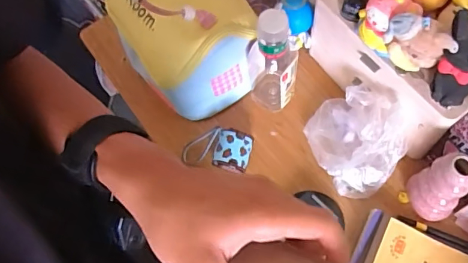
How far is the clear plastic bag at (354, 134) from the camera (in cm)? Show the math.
Opposite edges: (354, 85), (354, 198)
Real size: about 16.3 cm
Size in the image = 198 - 85 = 113 px
Focal length: about 460 px
Depth = focal length * real size / size in the image = 460 * 16.3 / 113 = 66.4 cm
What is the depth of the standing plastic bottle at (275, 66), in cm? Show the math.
Opposite edges: (280, 9), (272, 110)
Real size: about 14.9 cm
Size in the image = sqrt((280 - 272)^2 + (110 - 9)^2) = 101 px
Depth = focal length * real size / size in the image = 460 * 14.9 / 101 = 67.9 cm
